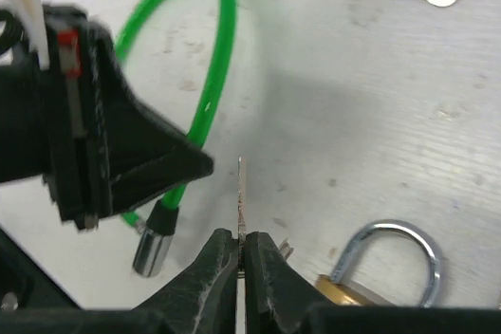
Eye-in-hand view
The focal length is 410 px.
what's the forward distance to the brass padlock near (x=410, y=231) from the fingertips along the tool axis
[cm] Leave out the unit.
4.2

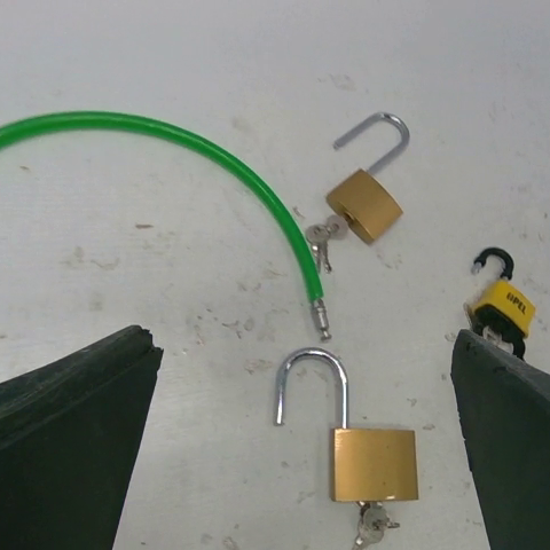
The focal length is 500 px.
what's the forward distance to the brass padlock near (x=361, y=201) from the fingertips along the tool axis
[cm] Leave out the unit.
24.8

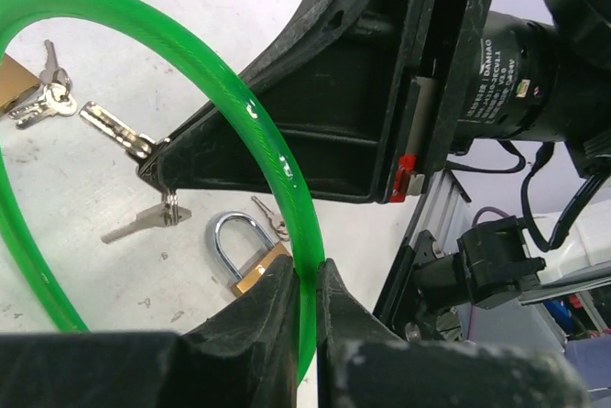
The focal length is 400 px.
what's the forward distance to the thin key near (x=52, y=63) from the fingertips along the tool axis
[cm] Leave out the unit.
18.3

